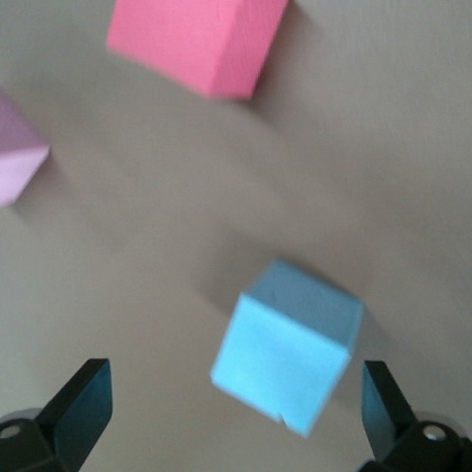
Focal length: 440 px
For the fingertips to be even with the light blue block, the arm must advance 6.2 centimeters.
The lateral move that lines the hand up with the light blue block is 2.2 centimeters to the right.
